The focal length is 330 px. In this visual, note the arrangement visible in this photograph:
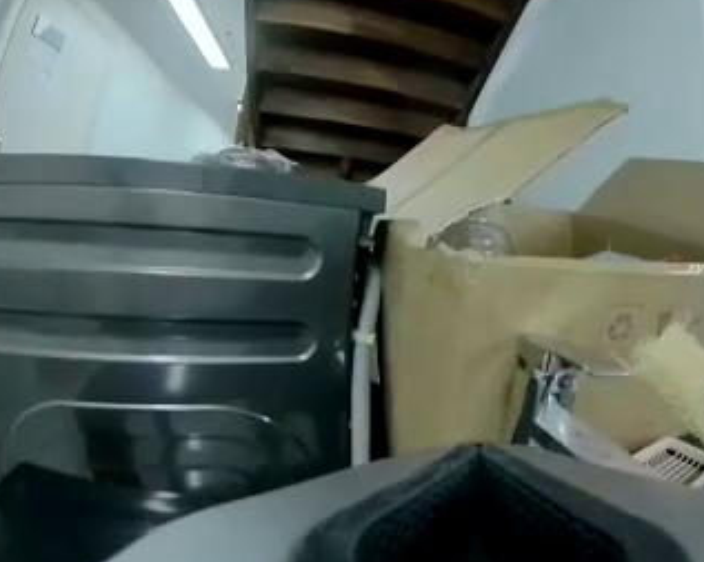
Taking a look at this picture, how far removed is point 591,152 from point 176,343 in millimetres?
1166

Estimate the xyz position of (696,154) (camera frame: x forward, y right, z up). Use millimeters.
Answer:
(471, 760, 312)

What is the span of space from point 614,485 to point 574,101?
1354mm

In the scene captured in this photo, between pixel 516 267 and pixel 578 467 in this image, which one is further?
pixel 516 267

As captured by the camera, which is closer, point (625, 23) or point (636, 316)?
point (636, 316)

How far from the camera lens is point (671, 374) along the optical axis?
8.8cm

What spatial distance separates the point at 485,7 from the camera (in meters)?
1.190

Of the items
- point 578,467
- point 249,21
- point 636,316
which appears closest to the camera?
point 578,467

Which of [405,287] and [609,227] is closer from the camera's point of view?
[405,287]

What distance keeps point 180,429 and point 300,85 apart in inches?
74.61

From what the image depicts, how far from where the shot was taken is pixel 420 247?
0.287 m

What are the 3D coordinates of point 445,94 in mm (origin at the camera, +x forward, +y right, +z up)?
(1660, 456, 1037)

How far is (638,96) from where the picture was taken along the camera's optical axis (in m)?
0.643

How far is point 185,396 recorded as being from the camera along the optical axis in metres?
0.363

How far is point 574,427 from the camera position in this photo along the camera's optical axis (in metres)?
0.190

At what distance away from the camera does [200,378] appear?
1.197 ft

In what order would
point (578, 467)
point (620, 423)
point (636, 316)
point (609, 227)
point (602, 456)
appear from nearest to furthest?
point (578, 467) → point (602, 456) → point (636, 316) → point (620, 423) → point (609, 227)

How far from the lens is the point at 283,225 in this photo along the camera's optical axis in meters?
0.359

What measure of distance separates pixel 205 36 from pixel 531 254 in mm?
2929

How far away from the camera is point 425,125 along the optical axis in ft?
6.207

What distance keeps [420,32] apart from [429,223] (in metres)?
1.615

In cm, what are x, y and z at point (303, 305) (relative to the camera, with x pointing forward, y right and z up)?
(37.7, -5.3, -2.6)

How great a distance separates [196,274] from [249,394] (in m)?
0.140
